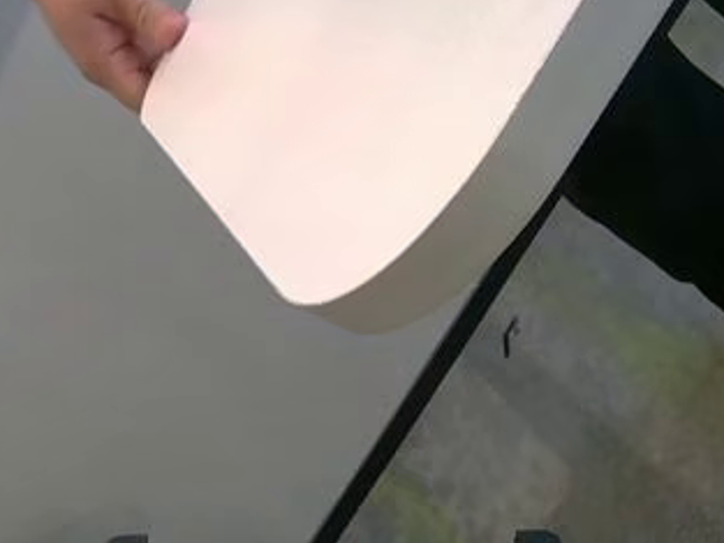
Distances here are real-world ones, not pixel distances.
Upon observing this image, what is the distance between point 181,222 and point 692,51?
91.9 centimetres

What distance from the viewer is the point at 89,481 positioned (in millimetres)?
1635

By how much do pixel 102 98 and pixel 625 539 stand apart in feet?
3.29

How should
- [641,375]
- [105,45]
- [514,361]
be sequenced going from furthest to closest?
1. [514,361]
2. [641,375]
3. [105,45]

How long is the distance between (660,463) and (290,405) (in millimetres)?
720

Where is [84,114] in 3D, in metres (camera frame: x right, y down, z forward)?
(-0.437, -0.247, 1.403)

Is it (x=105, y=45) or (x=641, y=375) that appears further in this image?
(x=641, y=375)

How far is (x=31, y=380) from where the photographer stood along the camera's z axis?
152.4 centimetres

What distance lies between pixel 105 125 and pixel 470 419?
0.82 metres

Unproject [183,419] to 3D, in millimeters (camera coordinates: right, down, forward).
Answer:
(-333, 276, 1657)

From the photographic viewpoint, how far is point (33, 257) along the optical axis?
145.4 centimetres

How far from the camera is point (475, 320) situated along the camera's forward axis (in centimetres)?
178.4

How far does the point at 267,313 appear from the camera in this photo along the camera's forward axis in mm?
1636

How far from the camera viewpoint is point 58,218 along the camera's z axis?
1.45m

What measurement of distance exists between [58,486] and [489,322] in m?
0.87

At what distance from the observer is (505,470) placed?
59.45 inches

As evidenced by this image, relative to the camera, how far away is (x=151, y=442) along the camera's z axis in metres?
1.65

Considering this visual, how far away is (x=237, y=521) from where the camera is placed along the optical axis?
5.841 feet

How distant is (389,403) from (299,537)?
34.4 cm

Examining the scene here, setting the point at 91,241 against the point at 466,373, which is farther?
the point at 466,373

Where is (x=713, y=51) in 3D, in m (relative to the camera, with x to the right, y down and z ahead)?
(0.578, -0.362, 1.576)

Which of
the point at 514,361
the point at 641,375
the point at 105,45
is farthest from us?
the point at 514,361

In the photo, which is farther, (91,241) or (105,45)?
(91,241)
